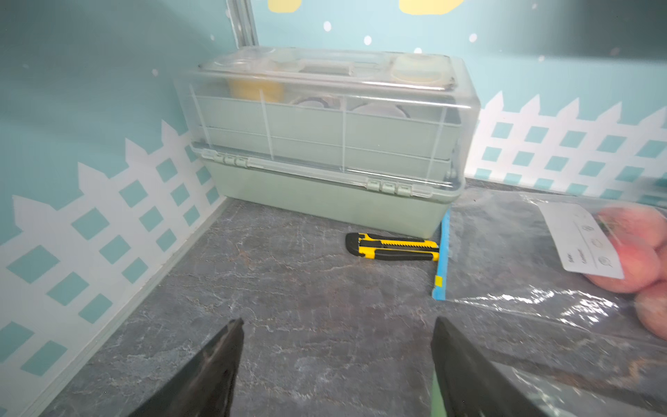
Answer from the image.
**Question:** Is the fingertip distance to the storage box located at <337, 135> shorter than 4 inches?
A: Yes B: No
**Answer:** B

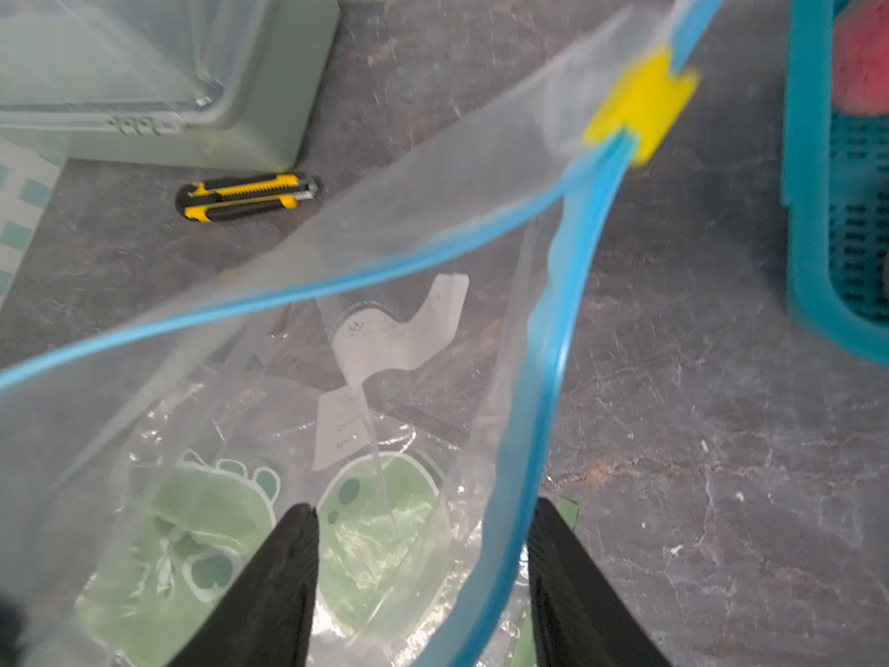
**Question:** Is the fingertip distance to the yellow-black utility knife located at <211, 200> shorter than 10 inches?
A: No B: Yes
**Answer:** A

